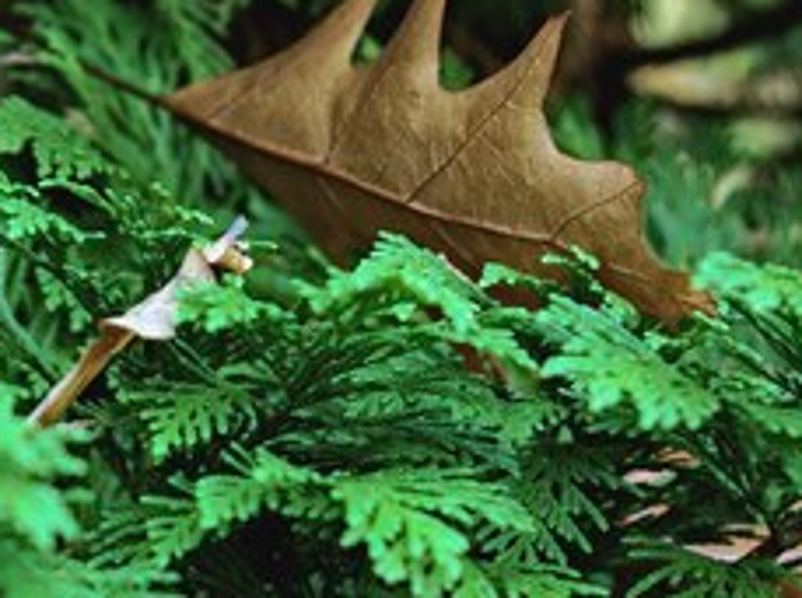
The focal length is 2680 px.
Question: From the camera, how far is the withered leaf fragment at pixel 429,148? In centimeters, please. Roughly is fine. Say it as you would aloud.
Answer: fifty-two centimetres

